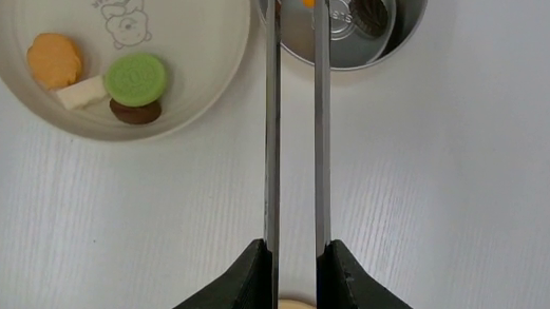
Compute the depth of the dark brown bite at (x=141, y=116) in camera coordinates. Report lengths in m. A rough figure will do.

About 0.31 m.

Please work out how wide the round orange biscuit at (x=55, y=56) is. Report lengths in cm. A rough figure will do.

About 4 cm.

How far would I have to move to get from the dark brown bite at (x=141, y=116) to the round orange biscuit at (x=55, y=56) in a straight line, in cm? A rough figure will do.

About 8 cm.

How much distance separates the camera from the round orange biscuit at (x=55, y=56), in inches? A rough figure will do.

About 12 in.

